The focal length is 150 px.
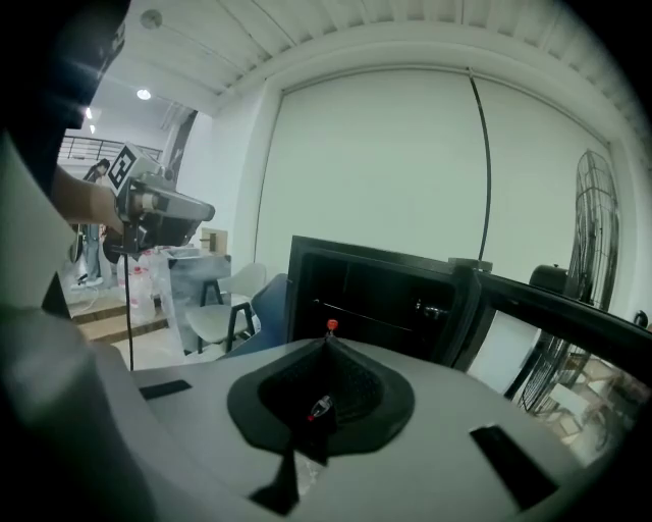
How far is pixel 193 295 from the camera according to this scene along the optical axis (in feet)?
3.030

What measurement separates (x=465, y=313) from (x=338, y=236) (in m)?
0.897

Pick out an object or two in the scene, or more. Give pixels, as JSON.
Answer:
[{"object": "fridge", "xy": [387, 291]}, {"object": "red bottle cap", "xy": [331, 327]}]

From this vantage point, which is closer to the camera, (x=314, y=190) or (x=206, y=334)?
(x=206, y=334)

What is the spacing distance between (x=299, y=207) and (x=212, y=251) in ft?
2.993

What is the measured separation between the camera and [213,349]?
41.20 inches

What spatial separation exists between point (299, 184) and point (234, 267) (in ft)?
2.949

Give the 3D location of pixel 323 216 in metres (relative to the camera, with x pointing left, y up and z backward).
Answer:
(0.018, 0.320, -1.054)

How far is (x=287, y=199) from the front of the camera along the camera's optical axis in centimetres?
116.8

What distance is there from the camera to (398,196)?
831mm

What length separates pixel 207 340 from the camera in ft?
2.217

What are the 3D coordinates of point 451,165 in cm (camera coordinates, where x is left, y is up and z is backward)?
(-74.3, 57.0, -66.9)

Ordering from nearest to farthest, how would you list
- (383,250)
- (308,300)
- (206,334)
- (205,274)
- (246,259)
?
(383,250) → (308,300) → (206,334) → (205,274) → (246,259)

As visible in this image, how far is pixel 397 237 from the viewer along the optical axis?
33.99 inches

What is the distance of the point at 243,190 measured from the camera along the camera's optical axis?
1.151m

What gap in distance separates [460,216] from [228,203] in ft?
5.660

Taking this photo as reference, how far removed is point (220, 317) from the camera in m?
0.914

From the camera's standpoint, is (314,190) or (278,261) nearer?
(314,190)
